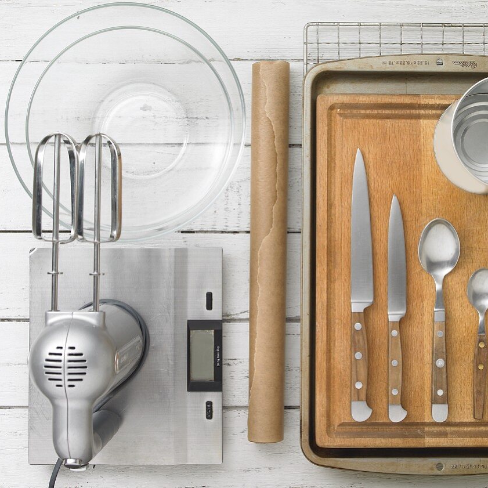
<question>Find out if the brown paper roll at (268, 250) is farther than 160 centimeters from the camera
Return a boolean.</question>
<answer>False</answer>
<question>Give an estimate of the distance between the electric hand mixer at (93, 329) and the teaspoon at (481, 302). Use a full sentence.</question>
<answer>The Euclidean distance from the electric hand mixer at (93, 329) to the teaspoon at (481, 302) measures 38.2 centimeters.</answer>
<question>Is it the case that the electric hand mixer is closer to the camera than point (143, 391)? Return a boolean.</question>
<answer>True</answer>
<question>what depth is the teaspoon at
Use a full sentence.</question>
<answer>The camera sees the teaspoon at a depth of 68.1 centimeters.</answer>
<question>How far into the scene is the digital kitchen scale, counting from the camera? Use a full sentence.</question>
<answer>The digital kitchen scale is at a depth of 69.9 centimeters.</answer>
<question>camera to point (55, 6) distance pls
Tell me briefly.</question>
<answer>The picture puts point (55, 6) at a depth of 71.1 centimeters.</answer>
